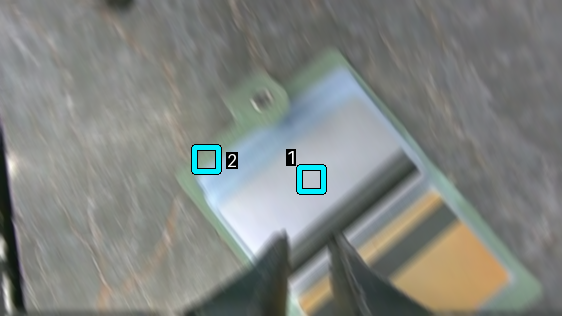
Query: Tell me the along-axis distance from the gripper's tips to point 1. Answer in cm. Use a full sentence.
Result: The along-axis distance from the fingertips to point 1 works out to 4.6 cm.
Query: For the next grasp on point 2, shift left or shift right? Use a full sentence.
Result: For alignment with point 2, the direction of travel is left.
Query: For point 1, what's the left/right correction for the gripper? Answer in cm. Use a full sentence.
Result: Taken left-right from the claw, point 1 is located 0.1 cm right.
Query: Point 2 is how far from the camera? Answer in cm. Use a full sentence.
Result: The camera sees point 2 at a depth of 19.9 cm.
